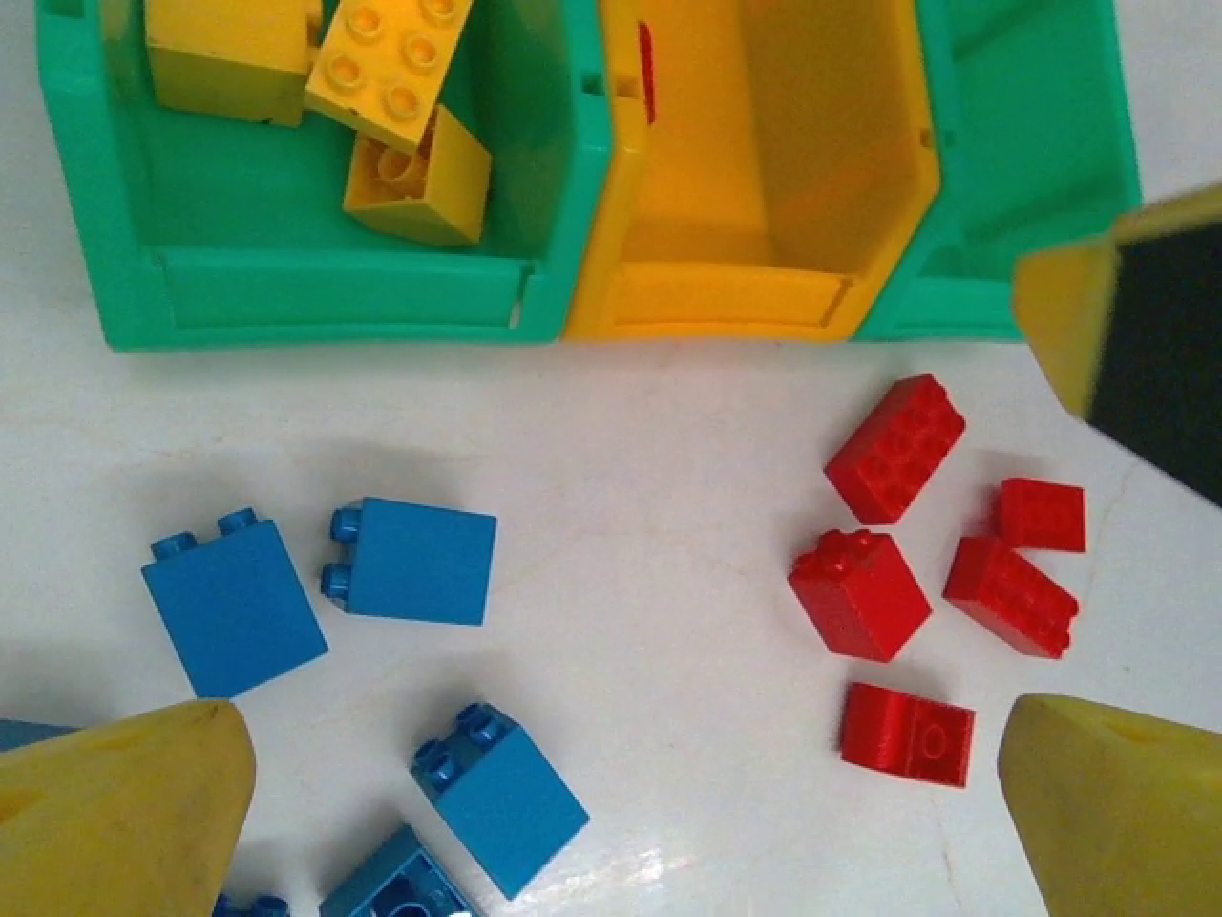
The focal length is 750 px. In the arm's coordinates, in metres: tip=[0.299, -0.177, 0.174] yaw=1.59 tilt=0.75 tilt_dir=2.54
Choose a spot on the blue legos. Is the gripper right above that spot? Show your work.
Blue legos: at (413, 562)
Going straight down, the gripper lands at: (384, 636)
Error right in the image ≈ 0.001 m
Error up in the image ≈ 0.023 m
Image right, in the arm's axes = (cos(yaw), sin(yaw)) = (cos(1.59), sin(1.59)) = (-0.019, 1.000)
Image up, in the arm's axes = (-sin(yaw), cos(yaw)) = (-1.000, -0.019)
Move = error right · image right + error up · image up = 0.001 · (-0.019, 1.000) + 0.023 · (-1.000, -0.019) = (-0.023, 0.001) m
Goal = tip + move = (0.299, -0.177) + (-0.023, 0.001) = (0.276, -0.176) m
Distance to move = √((-0.023)² + 0.001²) = 0.023 m
Lined up (within 0.02 m)? 0.023 ≥ 0.02, so no
